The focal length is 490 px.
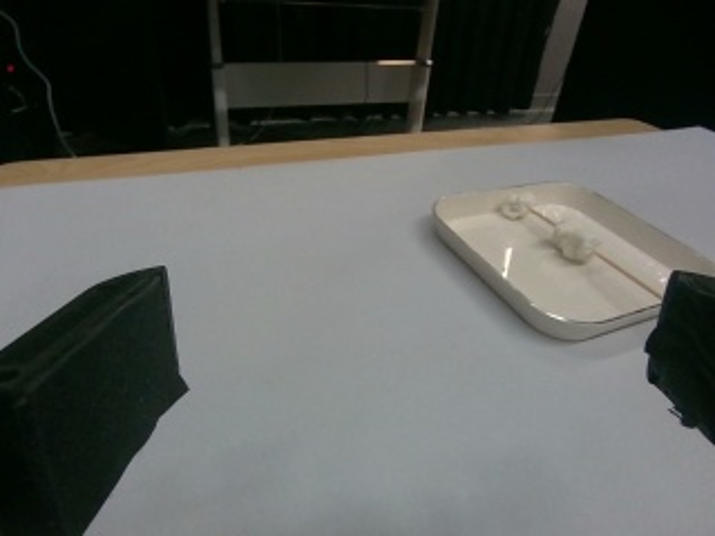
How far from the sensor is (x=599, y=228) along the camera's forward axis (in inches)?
14.67

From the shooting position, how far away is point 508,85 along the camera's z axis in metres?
2.450

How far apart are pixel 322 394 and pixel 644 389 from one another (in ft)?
0.533

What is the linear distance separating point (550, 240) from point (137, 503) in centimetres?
30.4

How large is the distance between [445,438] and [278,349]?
0.306 feet

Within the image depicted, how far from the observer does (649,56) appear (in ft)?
3.563

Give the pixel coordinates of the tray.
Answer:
[485, 262]

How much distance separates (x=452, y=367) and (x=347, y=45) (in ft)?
6.081

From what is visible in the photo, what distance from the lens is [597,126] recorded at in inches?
25.54

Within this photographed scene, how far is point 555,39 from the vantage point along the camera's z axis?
96.58 inches

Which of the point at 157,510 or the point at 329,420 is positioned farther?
the point at 329,420

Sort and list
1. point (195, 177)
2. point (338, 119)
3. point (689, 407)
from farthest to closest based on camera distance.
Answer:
point (338, 119) → point (195, 177) → point (689, 407)

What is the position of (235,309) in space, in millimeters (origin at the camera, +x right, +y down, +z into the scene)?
(-68, 23, 271)

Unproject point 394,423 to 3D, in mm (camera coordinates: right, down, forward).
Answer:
(16, 69, 215)

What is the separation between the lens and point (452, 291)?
298 mm

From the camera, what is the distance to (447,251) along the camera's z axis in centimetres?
33.5

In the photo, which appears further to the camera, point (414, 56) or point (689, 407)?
point (414, 56)

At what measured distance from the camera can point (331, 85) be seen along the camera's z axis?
5.926 feet
